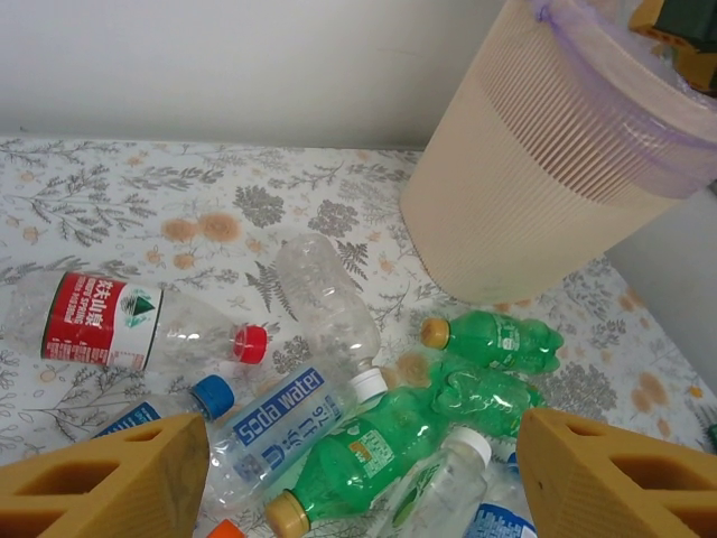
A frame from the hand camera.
lateral delta fingertips to the bin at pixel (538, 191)
I need it in inches. A rough figure will do. Tell me briefly. -> About 6 inches to the right.
Along the approach vector, what's the offset from the TCP to the bin? I need it in inches. A rough figure will do. Tell me briefly. -> Something like 12 inches.
What's the distance between the gripper's fingertips and the green bottle? I need it in inches. A rough figure will do. Tell me briefly. -> I estimate 10 inches.
